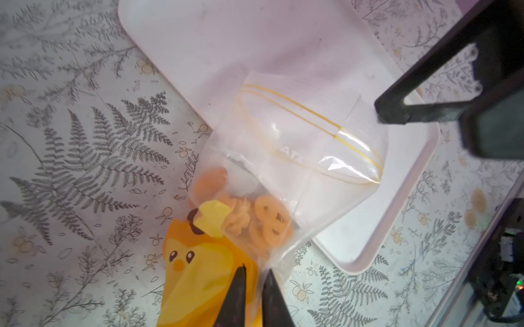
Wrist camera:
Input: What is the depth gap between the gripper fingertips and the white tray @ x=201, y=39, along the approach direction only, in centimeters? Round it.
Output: 18 cm from the fingertips.
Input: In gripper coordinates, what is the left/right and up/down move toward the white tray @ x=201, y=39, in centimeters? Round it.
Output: It's 6 cm to the left and 12 cm up in the gripper's frame.
